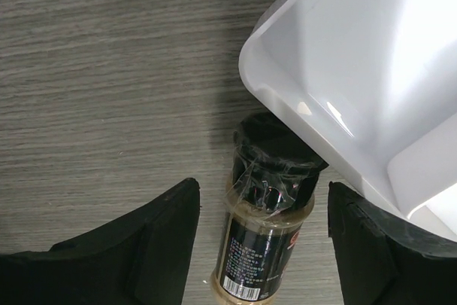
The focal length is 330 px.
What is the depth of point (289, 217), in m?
0.13
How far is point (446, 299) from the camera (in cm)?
5.5
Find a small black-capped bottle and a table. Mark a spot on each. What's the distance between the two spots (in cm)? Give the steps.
Small black-capped bottle: pixel (268, 222), depth ≈ 13.1 cm
Table: pixel (63, 75), depth ≈ 14.8 cm
Difference across the image ≈ 11.3 cm
Depth difference = 14.8 - 13.1 = 1.7 cm
Straight-line distance = √(difference across the image² + depth difference²) = √(11.3² + 1.7²) = 11.4 cm
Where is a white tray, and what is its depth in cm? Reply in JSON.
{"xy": [281, 83], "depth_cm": 11.2}
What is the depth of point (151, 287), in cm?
8.5
